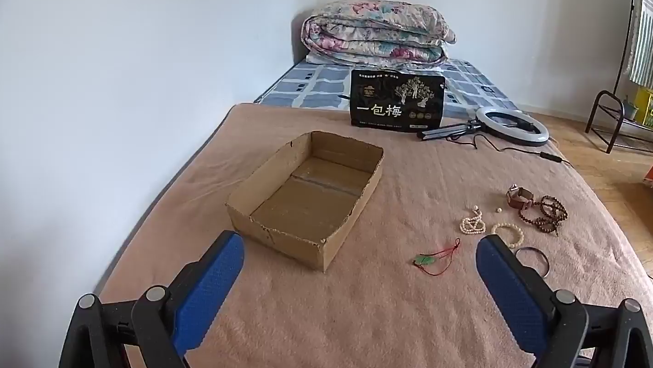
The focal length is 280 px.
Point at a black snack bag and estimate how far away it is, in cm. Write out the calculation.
Position in the image: (388, 99)
Edge pixels: (350, 96), (443, 105)
Apparent size = √((443 − 350)² + (105 − 96)²) = 93 px
Actual size ≈ 23.6 cm
Distance from the camera = focal length × actual size ÷ apparent size = 280 × 23.6 ÷ 93 = 71.1 cm
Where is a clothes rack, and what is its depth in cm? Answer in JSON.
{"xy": [597, 104], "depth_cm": 152.1}
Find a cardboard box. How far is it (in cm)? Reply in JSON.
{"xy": [304, 201], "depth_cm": 47.5}
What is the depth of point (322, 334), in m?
0.283
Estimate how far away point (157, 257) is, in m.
0.337
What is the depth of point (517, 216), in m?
0.462
